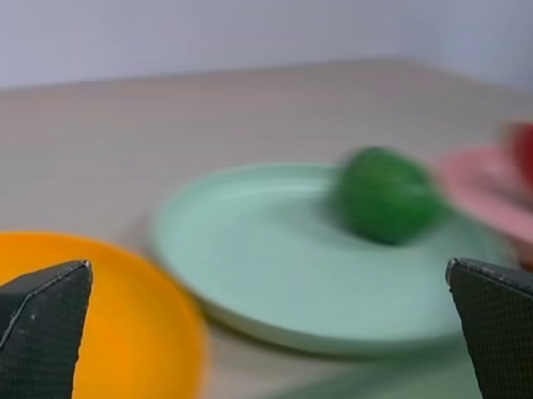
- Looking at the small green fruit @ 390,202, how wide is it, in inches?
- Roughly 2.2 in.
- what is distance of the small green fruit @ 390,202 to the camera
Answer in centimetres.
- Roughly 31.2 cm.
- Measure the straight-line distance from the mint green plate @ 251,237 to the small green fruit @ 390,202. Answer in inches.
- Roughly 3.4 in.
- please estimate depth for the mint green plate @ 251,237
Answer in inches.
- Roughly 13.3 in.
